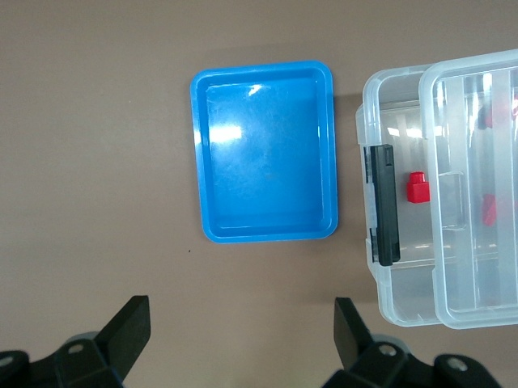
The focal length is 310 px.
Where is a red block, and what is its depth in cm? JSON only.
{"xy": [417, 187], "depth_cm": 57.9}
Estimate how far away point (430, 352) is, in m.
0.66
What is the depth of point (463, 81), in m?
0.44
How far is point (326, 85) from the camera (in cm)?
57.0
